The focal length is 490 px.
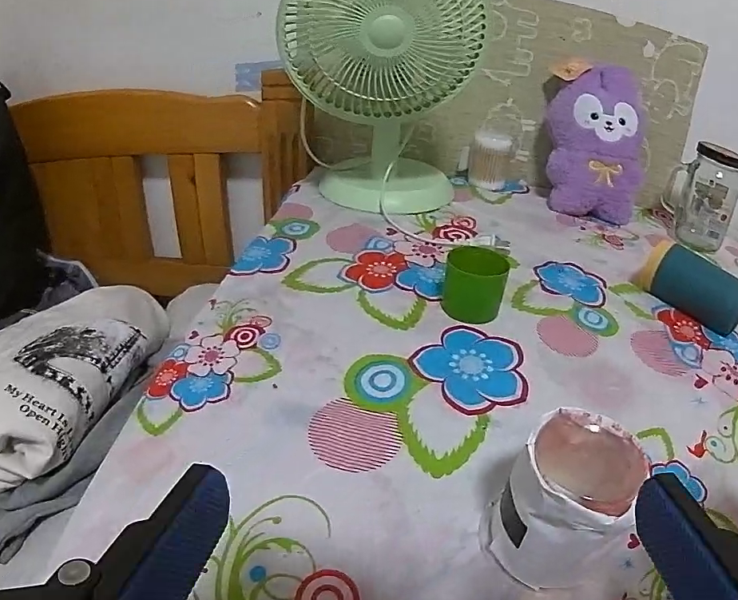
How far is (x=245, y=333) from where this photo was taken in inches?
14.32

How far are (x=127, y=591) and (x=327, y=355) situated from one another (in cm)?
28.5

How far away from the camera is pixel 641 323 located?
0.396m

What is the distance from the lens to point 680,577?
72 mm

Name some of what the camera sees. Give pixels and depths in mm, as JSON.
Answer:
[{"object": "white paper-wrapped cup", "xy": [564, 509], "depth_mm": 170}]

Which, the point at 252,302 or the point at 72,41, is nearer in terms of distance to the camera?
the point at 252,302

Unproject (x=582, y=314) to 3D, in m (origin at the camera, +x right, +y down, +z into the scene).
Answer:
(0.188, 0.011, 0.405)

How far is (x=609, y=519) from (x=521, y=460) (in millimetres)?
47

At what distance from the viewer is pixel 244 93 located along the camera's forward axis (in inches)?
26.38

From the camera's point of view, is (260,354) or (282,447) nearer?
(282,447)

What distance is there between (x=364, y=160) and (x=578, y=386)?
446 millimetres

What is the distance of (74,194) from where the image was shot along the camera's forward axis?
0.758 meters

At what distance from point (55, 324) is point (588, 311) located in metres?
0.599

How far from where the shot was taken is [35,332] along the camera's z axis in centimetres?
49.2

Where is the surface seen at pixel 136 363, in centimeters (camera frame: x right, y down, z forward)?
(-27.3, 7.0, 52.3)

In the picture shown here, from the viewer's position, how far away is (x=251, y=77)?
2.164 feet

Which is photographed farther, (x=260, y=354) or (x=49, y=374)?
(x=49, y=374)

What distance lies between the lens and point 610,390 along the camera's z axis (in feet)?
1.053
